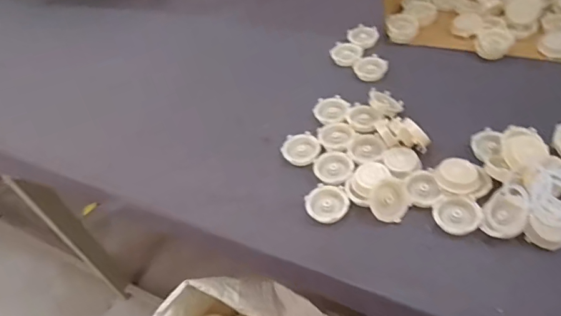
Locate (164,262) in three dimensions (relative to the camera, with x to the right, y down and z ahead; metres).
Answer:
(-0.373, 0.337, 1.433)

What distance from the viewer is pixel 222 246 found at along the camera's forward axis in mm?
612

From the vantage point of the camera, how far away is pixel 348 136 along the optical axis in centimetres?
67.7

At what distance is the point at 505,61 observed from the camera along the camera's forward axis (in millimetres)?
760

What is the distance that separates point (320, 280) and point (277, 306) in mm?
151

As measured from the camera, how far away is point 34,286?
1.429 metres

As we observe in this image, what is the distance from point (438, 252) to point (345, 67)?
400mm

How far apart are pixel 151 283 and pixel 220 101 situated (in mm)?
850

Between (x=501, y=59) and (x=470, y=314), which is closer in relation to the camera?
(x=470, y=314)

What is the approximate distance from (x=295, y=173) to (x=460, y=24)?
19.06 inches

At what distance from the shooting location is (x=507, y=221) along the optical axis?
0.525 metres

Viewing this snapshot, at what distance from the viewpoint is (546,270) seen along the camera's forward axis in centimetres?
50.1

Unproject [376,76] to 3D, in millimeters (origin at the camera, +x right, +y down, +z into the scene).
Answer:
(171, -145, 763)

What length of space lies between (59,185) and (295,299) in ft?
1.506

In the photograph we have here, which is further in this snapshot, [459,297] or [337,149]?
[337,149]

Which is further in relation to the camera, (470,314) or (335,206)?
(335,206)

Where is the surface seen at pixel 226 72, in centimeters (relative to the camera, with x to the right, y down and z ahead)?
(-10.3, -16.5, 83.9)

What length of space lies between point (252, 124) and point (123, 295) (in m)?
0.864

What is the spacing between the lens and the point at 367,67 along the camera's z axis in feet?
2.578

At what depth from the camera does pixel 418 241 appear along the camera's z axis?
549 millimetres

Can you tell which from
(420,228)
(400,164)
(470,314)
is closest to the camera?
(470,314)

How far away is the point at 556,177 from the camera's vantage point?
1.700 feet

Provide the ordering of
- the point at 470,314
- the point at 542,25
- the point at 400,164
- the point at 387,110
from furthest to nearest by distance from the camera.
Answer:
the point at 542,25
the point at 387,110
the point at 400,164
the point at 470,314
